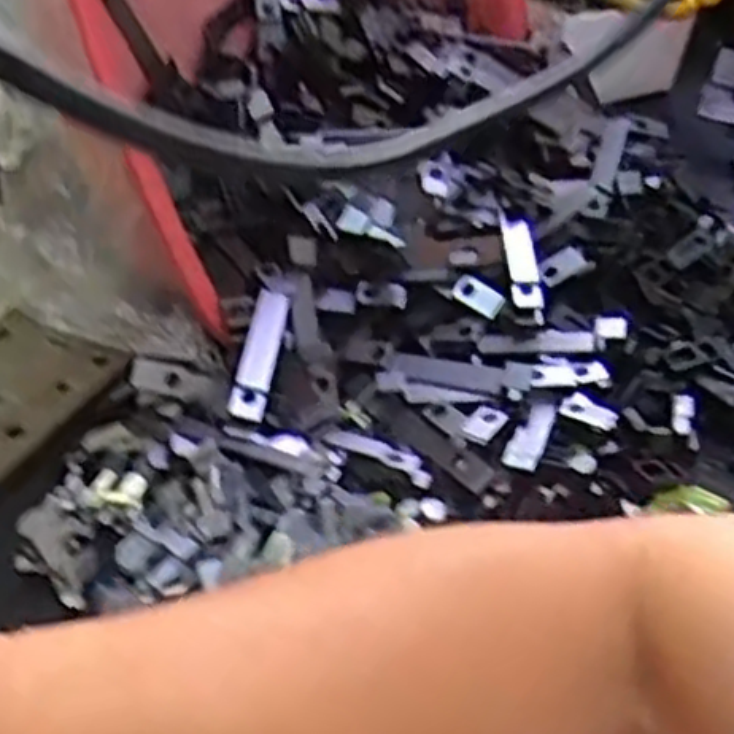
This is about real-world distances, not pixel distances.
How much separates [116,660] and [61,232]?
13.44 inches

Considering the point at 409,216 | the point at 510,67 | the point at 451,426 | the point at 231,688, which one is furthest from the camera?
the point at 510,67

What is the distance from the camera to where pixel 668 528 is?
30.4 centimetres

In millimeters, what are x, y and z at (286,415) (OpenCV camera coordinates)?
(-40, 24, 502)

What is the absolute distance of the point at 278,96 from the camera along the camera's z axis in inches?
23.95

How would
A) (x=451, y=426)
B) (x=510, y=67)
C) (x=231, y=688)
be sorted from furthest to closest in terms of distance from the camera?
(x=510, y=67), (x=451, y=426), (x=231, y=688)

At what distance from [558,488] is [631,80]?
45.5 centimetres

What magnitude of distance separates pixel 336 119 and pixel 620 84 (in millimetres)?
326

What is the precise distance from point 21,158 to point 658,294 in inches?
13.82

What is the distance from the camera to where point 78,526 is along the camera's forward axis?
46.8 cm

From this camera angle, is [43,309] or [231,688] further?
[43,309]

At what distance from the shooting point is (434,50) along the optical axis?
663 millimetres

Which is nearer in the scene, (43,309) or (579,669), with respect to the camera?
(579,669)

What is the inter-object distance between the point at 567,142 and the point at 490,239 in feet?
0.36

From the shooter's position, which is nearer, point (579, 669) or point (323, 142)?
point (579, 669)

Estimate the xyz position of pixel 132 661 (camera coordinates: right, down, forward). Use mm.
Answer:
(-61, 77, 262)

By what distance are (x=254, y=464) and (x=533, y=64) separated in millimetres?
349

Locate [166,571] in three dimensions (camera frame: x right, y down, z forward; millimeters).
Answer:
(-87, 89, 439)

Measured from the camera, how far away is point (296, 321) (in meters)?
0.53

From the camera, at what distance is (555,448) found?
507 millimetres

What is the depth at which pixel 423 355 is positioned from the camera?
1.816ft

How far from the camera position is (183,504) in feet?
1.50

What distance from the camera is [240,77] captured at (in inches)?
22.93
